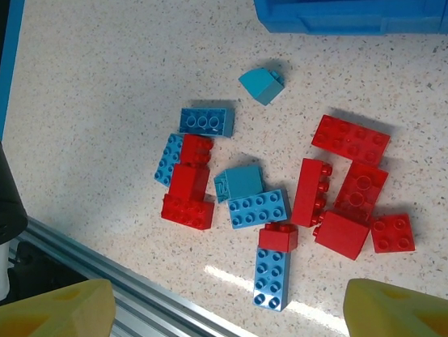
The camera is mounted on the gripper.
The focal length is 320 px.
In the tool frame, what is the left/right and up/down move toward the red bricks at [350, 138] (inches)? In the gripper's own frame, pointing the fingers straight at the red bricks at [350, 138] calls for a shift of 4.5 inches to the right and 1.0 inches down.
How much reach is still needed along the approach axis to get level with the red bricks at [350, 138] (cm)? Approximately 21.1 centimeters.
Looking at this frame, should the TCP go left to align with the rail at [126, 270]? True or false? true
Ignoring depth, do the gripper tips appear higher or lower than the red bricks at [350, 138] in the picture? The gripper tips are lower in the picture.
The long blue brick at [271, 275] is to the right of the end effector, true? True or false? true
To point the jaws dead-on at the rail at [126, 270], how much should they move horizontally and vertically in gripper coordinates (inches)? The in-plane displacement from the gripper axis to the rail at [126, 270] amounts to 5.6 inches to the left and 9.9 inches down.
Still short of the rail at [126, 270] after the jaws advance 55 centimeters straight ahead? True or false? false
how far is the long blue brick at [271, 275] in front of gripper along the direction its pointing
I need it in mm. I'd say 176 millimeters.
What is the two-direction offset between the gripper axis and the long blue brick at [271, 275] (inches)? You'd move 1.8 inches to the right and 6.3 inches down.
